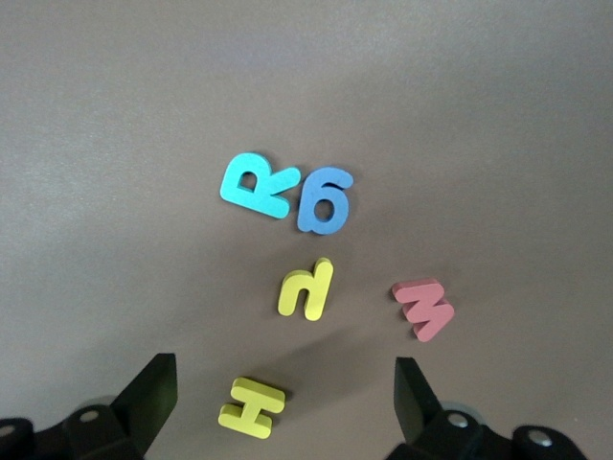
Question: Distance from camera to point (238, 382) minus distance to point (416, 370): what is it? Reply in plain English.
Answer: The additional distance from the camera to point (238, 382), beyond point (416, 370), is 7.2 centimeters.

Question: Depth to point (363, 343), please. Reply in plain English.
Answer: Point (363, 343) sits 20.9 centimeters from the camera.

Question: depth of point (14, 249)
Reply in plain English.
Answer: The camera is separated from point (14, 249) by 18.6 centimeters.

